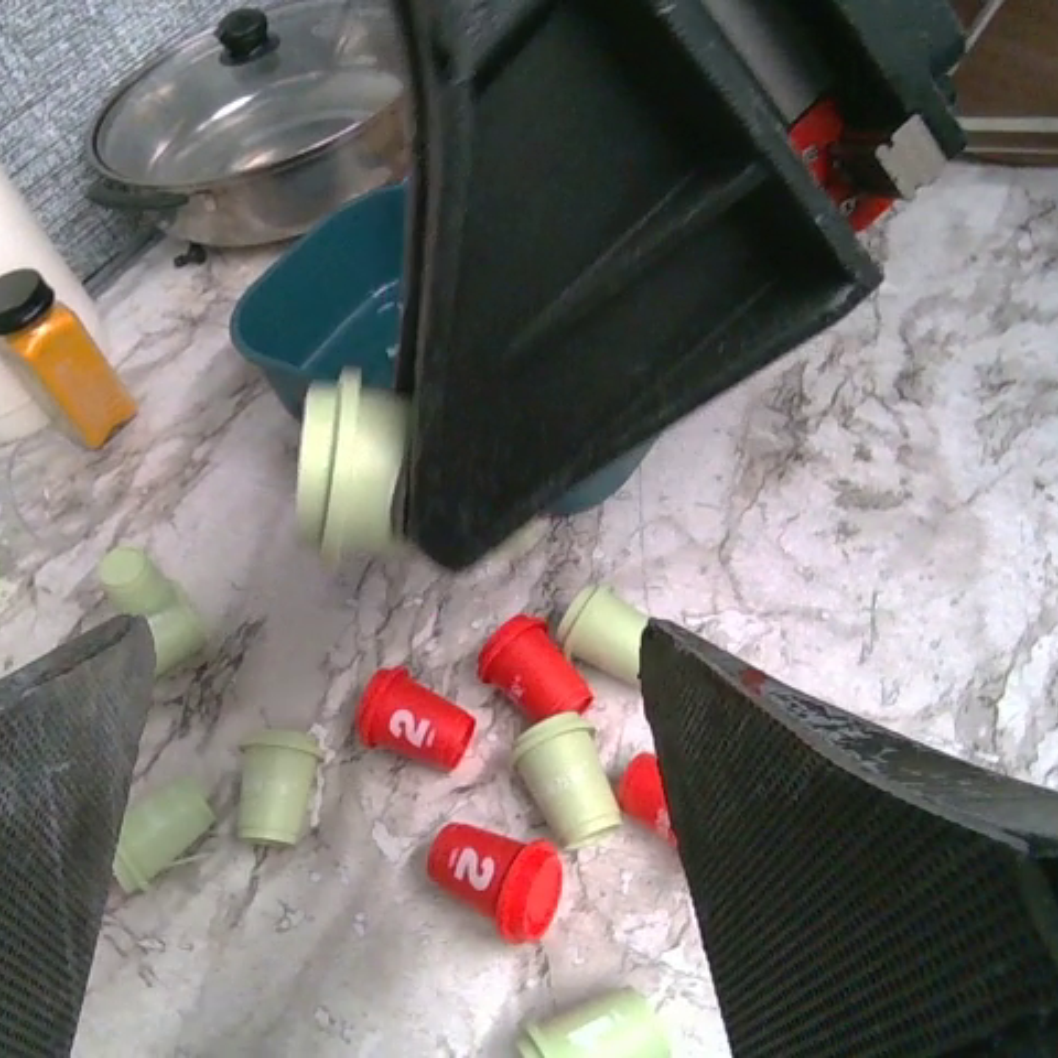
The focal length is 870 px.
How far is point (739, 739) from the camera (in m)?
0.105
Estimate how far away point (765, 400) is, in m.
0.436
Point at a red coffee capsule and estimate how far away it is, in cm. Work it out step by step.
Pixel: (523, 662)
Edge pixels: (508, 693), (563, 653)
Size in the image = √((563 − 508)² + (693 − 653)²) = 68 px
True size ≈ 2.7 cm
Depth = focal length × true size ÷ size in the image = 870 × 2.7 ÷ 68 = 34.5 cm
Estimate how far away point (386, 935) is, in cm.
32.3
